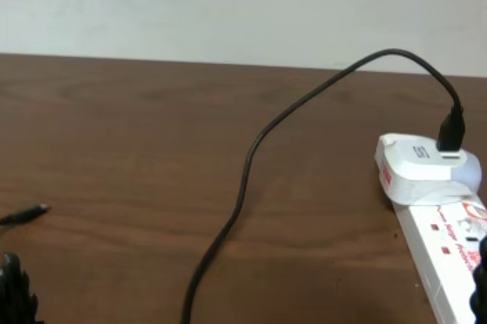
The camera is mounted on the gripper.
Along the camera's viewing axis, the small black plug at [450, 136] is 335 mm out.
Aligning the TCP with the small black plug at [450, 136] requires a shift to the right.
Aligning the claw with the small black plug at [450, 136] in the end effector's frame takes 154 mm to the right and 70 mm down.
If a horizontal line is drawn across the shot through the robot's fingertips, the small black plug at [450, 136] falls above it.
